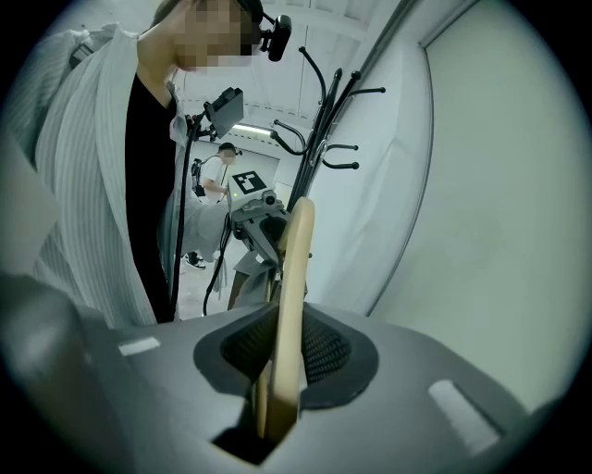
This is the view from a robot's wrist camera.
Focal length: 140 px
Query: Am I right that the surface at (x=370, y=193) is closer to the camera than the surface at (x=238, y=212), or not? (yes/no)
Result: no
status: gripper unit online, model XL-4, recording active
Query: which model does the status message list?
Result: XL-4
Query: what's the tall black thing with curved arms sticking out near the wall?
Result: it looks like a coat rack.
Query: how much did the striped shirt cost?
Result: can't tell from the photo
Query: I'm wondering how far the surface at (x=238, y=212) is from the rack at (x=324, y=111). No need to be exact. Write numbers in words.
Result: four hundred twenty millimetres
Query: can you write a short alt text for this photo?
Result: a fisheye view from a gripper holding a curved beige object, with a person in a striped shirt close by.
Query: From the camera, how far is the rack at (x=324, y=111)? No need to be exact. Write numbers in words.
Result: three hundred fifty-five millimetres
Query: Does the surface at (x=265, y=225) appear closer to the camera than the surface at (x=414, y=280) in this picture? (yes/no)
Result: yes
